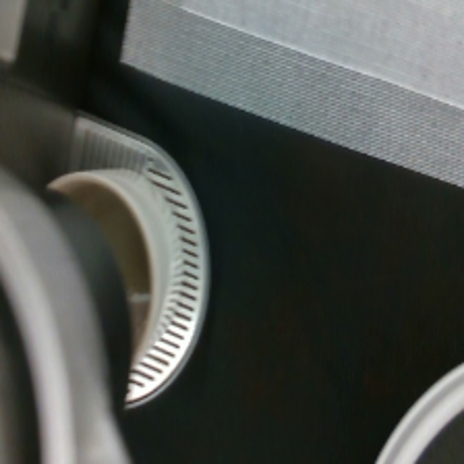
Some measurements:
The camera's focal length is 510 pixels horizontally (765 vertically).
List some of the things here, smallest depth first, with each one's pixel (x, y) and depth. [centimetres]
white round rim: [444, 400], 41.6 cm
gray woven placemat: [382, 79], 42.1 cm

